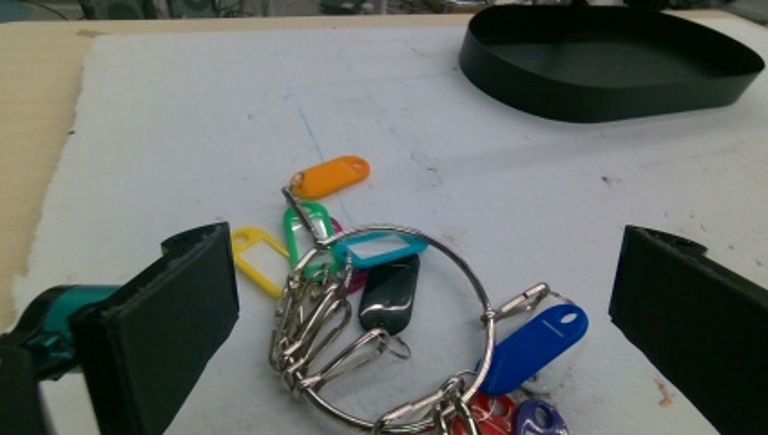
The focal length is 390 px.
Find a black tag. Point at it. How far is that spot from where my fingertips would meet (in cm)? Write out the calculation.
Where the fingertips would meet: at (417, 243), depth ~ 11.4 cm
Black tag: at (393, 292), depth ~ 16.6 cm
Ahead = object depth - fingertip depth = 16.6 - 11.4 = 5.2 cm
Right of the fingertips ~ -0.5 cm
Down from the fingertips ~ 2.4 cm
Distance = sqrt(ahead**2 + right**2 + down**2) = sqrt(5.2**2 + (-0.5)**2 + 2.4**2) = 5.7 cm
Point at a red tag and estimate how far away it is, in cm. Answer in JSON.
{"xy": [489, 417], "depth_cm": 13.7}
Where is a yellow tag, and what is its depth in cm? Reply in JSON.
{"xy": [258, 260], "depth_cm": 17.3}
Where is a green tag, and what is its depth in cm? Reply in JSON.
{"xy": [301, 232], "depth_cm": 18.3}
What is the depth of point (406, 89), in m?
0.299
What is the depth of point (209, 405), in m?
0.132
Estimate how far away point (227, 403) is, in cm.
13.3
